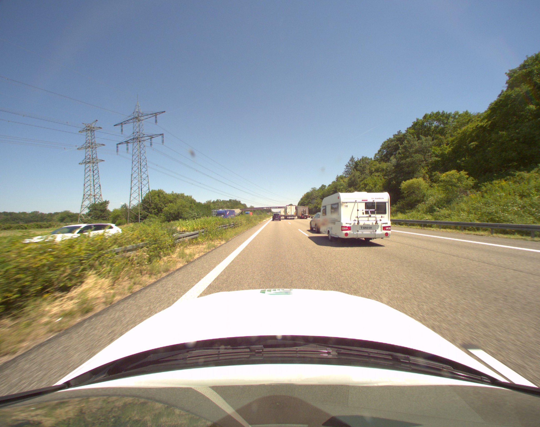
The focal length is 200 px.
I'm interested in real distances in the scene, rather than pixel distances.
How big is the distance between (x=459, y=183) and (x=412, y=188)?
1186 centimetres

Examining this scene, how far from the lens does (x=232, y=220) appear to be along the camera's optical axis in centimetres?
1841

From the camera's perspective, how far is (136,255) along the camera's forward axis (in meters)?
5.03

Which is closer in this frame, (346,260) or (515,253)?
(346,260)

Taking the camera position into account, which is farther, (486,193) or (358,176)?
(358,176)

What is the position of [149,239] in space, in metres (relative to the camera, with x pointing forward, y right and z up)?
(6.49, -3.98, -0.86)

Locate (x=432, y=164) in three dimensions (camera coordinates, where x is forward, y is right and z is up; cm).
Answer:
(3219, 2526, 754)

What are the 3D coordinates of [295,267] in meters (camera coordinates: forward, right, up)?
(5.86, 0.62, -1.57)

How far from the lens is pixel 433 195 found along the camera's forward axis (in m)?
26.5

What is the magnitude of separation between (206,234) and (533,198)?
2206cm

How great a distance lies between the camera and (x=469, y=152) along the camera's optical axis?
1078 inches

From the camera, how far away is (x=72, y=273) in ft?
12.7

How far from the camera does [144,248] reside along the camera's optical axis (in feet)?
20.1

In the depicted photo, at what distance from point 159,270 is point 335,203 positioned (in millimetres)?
7879

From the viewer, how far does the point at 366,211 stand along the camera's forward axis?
8.08 meters

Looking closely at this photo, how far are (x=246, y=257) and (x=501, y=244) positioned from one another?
37.8ft

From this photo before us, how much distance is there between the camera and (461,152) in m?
28.7

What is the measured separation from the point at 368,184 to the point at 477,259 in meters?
34.0

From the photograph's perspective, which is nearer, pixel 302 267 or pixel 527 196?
pixel 302 267

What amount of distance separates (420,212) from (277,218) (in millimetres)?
27424

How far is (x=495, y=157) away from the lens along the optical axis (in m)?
20.4

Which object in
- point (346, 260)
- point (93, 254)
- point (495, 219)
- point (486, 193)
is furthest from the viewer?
point (486, 193)

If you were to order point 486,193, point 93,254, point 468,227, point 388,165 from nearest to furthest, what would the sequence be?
point 93,254
point 468,227
point 486,193
point 388,165
